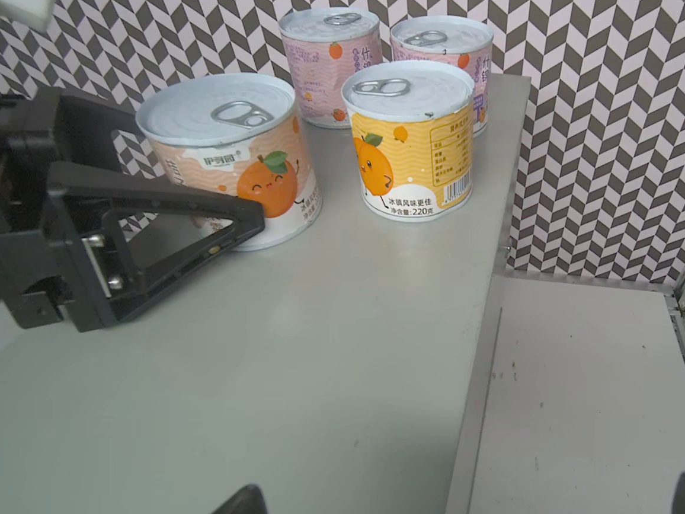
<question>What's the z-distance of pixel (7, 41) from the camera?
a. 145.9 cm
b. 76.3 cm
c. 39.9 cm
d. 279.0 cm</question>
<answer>b. 76.3 cm</answer>
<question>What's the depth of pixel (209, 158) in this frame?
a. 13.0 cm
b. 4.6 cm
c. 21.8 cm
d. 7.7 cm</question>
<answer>c. 21.8 cm</answer>
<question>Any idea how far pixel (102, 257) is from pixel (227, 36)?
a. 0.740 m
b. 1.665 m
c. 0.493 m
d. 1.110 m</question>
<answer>c. 0.493 m</answer>
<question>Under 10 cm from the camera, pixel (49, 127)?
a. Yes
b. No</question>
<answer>b. No</answer>
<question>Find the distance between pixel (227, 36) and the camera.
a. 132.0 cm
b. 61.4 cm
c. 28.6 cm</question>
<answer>b. 61.4 cm</answer>
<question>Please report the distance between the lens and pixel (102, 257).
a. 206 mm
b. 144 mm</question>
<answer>a. 206 mm</answer>
